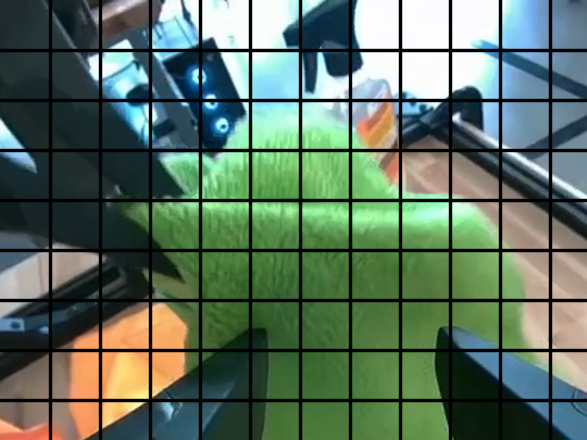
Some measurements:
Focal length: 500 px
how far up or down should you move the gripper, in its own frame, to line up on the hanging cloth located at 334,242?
0.025 metres up.

